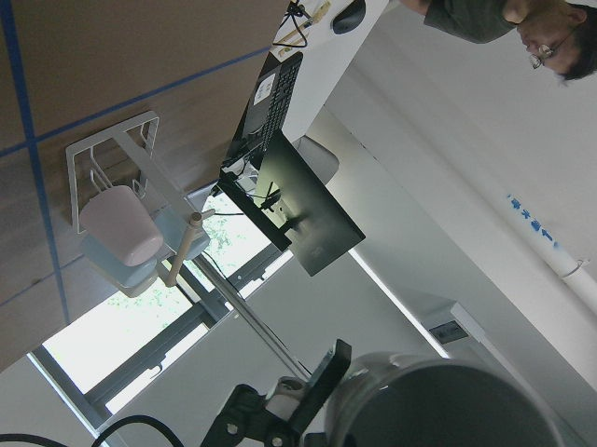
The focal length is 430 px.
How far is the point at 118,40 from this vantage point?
0.455 metres

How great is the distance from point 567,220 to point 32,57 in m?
2.826

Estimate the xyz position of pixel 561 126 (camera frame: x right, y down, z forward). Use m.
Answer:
(1.402, -0.535, 2.313)

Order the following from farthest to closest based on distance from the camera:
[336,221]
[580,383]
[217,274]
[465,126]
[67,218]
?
[465,126], [580,383], [217,274], [336,221], [67,218]

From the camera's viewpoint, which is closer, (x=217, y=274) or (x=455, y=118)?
(x=217, y=274)

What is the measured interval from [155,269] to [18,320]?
0.404 m

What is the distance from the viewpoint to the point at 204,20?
53.3 centimetres

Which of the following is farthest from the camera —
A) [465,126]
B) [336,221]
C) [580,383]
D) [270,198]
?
[465,126]

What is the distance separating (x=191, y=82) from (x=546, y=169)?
7.988 feet

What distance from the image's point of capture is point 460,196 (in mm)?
2407

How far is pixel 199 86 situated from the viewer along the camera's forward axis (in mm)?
650

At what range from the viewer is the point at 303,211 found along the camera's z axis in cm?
109.6

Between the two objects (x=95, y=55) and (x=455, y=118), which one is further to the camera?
(x=455, y=118)

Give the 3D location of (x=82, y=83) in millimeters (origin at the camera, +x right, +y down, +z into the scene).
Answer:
(-234, -154, 467)

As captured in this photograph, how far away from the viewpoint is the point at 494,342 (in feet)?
8.142

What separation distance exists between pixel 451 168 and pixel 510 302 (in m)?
0.790

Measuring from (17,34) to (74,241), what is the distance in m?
0.466

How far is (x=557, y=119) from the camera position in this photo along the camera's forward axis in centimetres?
230.7

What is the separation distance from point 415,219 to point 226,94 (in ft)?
5.952

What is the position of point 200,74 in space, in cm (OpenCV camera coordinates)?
(-14.2, -21.9, 62.3)

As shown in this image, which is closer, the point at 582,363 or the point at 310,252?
the point at 310,252

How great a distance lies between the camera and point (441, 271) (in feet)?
8.048

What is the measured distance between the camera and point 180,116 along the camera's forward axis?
2.237ft
